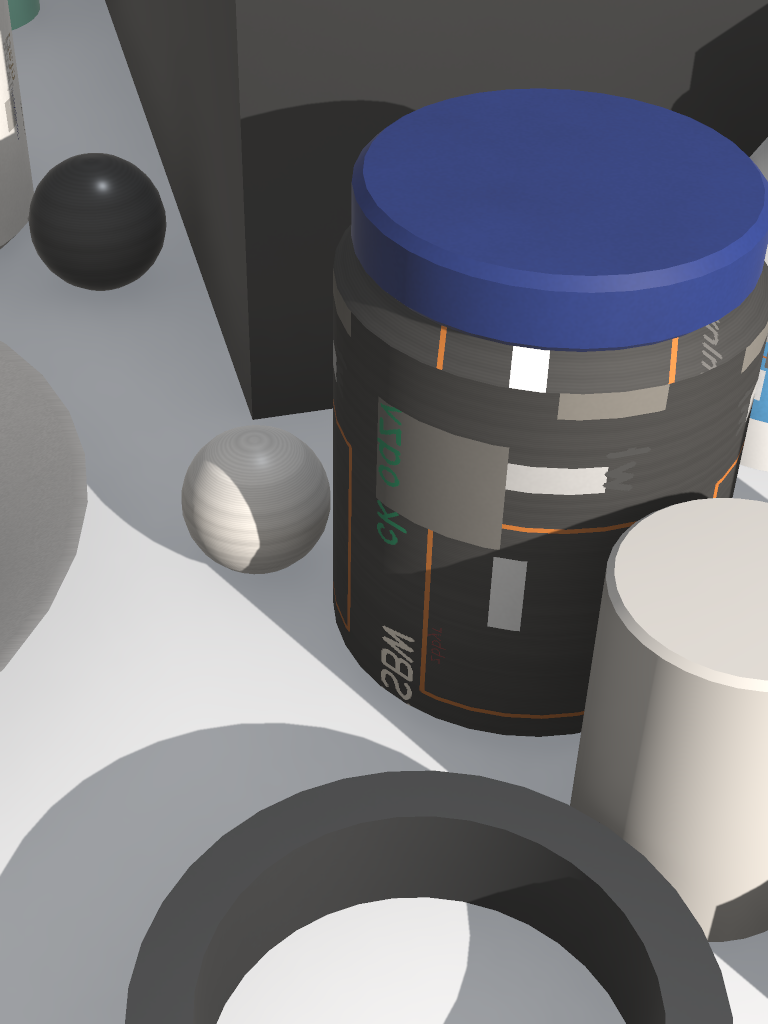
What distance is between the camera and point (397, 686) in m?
0.320

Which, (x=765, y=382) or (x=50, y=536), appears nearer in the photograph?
(x=50, y=536)

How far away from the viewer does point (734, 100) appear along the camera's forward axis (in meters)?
0.386

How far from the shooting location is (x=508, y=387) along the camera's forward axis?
261 millimetres

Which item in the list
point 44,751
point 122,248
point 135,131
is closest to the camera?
point 44,751

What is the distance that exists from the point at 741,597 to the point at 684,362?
0.042 metres

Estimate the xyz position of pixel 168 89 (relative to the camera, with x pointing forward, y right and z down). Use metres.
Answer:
(0.474, -0.067, -0.131)

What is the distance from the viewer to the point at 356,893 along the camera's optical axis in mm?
286

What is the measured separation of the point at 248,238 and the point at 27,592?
0.107m

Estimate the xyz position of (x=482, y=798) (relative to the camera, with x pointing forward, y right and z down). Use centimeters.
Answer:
(27.8, 1.8, 5.2)

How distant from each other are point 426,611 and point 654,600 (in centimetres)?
6.0

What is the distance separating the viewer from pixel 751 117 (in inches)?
15.38

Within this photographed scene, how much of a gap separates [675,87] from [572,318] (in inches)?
5.93

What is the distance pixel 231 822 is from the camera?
303mm

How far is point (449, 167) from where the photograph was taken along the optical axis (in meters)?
0.280

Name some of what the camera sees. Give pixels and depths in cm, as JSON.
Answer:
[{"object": "ball", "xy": [256, 499], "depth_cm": 33.7}]

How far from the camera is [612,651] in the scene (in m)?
0.258

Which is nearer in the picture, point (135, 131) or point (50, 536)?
point (50, 536)
